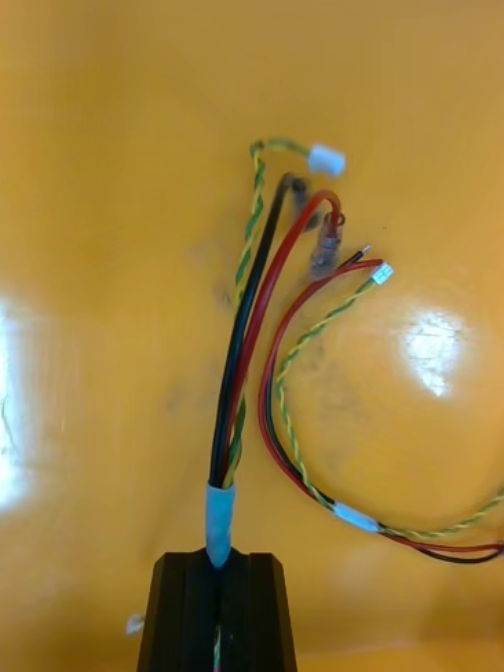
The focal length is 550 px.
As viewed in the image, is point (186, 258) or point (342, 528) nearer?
point (186, 258)

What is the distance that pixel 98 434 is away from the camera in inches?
6.35

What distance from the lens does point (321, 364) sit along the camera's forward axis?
169mm

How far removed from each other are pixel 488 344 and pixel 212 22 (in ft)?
0.428

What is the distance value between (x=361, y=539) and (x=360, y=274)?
0.107 m

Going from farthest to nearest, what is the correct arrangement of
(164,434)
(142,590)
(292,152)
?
(142,590), (164,434), (292,152)

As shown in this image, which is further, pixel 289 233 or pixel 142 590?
pixel 142 590

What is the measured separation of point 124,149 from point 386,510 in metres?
0.156

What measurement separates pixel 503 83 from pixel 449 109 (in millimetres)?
16

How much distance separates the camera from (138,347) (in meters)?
0.152

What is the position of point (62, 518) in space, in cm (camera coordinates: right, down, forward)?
(-6.0, 5.8, 17.2)

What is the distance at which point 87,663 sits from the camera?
0.673 ft

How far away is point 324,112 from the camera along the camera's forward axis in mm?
136

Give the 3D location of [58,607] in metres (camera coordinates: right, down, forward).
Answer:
(-0.067, 0.094, 0.189)

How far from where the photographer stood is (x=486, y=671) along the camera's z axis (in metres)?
0.247

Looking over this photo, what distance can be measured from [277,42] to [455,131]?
55 millimetres

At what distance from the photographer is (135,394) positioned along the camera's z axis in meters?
0.158

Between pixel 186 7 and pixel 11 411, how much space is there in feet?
0.374

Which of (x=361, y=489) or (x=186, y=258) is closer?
(x=186, y=258)

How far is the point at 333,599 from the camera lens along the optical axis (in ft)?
0.730

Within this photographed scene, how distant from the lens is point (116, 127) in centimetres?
12.5

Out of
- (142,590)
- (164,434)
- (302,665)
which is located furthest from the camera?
(302,665)

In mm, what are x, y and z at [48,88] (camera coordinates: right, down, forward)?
(-46, -56, 118)
